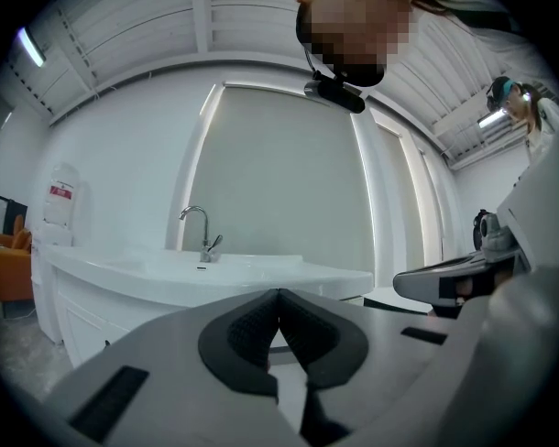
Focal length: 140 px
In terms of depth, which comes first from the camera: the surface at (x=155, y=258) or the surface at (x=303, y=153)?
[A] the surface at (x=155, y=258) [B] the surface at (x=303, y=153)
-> A
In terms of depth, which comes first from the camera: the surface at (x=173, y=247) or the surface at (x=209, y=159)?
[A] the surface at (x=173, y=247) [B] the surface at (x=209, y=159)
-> A
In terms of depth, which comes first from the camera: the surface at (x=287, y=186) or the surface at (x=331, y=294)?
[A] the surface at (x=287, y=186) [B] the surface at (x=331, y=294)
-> B
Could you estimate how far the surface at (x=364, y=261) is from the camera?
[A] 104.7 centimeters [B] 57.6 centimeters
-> A
